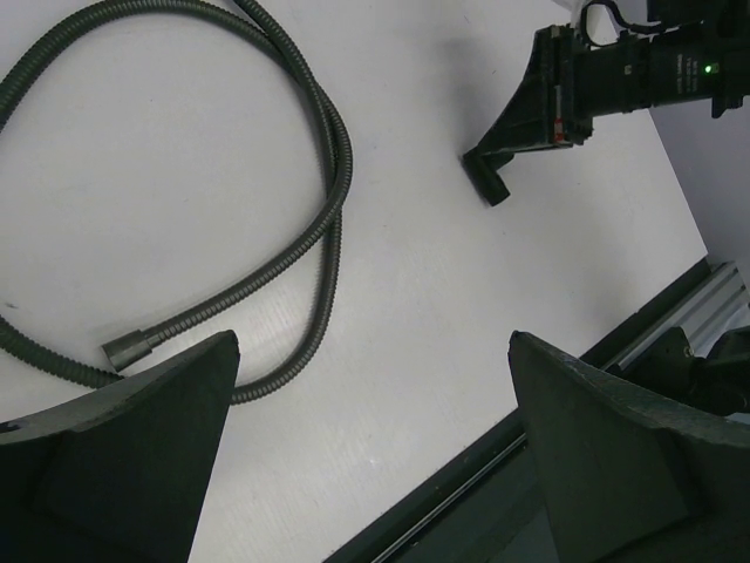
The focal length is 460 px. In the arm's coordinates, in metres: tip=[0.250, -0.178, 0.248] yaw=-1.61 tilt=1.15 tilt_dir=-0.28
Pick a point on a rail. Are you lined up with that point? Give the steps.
Rail: at (469, 494)
Spot straight below the gripper: (234, 367)
Offset right in the picture ~ 0.218 m
Offset up in the picture ~ -0.112 m
Picture right, in the arm's axes = (cos(yaw), sin(yaw)) = (cos(-1.61), sin(-1.61)) = (-0.039, -0.999)
Picture up, in the arm's axes = (-sin(yaw), cos(yaw)) = (0.999, -0.039)
Move = offset right * picture right + offset up * picture up = 0.218 * (-0.039, -0.999) + (-0.112) * (0.999, -0.039) = (-0.120, -0.213) m
New position = tip + move = (0.250, -0.178) + (-0.120, -0.213) = (0.130, -0.391) m
Distance to move = sqrt((-0.120)**2 + (-0.213)**2) = 0.244 m
Lined up (within 0.02 m)? 0.244 >= 0.02, so no
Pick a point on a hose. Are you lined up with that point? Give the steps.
Hose: at (334, 199)
Spot straight below the gripper: (234, 367)
Offset right in the picture ~ 0.070 m
Offset up in the picture ~ 0.142 m
Picture right, in the arm's axes = (cos(yaw), sin(yaw)) = (cos(-1.61), sin(-1.61)) = (-0.039, -0.999)
Picture up, in the arm's axes = (-sin(yaw), cos(yaw)) = (0.999, -0.039)
Move = offset right * picture right + offset up * picture up = 0.070 * (-0.039, -0.999) + 0.142 * (0.999, -0.039) = (0.139, -0.075) m
New position = tip + move = (0.250, -0.178) + (0.139, -0.075) = (0.389, -0.253) m
Distance to move = sqrt(0.139**2 + (-0.075)**2) = 0.158 m
Lined up (within 0.02 m)? 0.158 >= 0.02, so no
